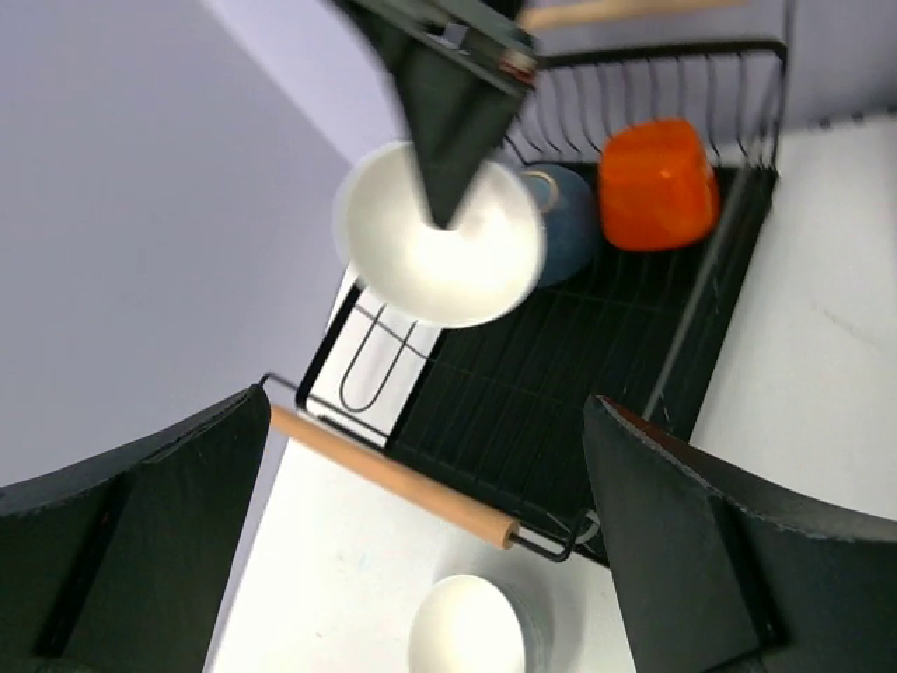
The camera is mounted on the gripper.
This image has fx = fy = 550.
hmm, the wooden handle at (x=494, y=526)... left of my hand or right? right
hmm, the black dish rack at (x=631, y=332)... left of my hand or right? right
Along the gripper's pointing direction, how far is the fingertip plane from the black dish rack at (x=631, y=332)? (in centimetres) 27 centimetres
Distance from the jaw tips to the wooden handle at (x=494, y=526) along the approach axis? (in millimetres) 37 millimetres
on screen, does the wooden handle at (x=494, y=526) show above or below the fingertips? below
